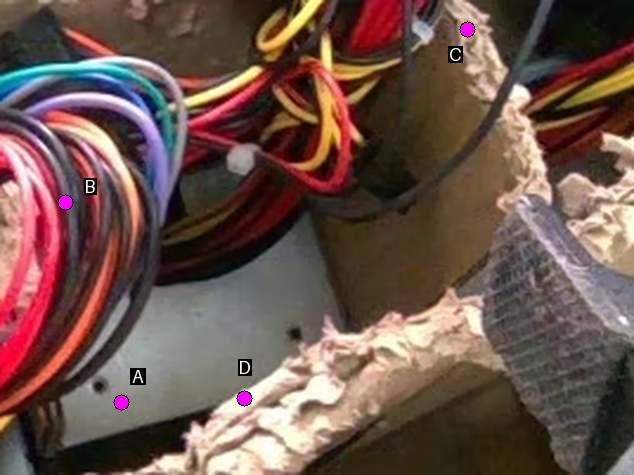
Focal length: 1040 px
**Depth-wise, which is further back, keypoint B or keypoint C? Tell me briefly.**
Keypoint C is the more distant one.

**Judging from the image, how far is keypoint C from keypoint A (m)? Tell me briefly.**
Estimated: 0.124 m.

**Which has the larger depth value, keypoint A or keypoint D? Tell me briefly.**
Keypoint A, I'd say.

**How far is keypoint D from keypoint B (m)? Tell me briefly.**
I'd say 0.043 m.

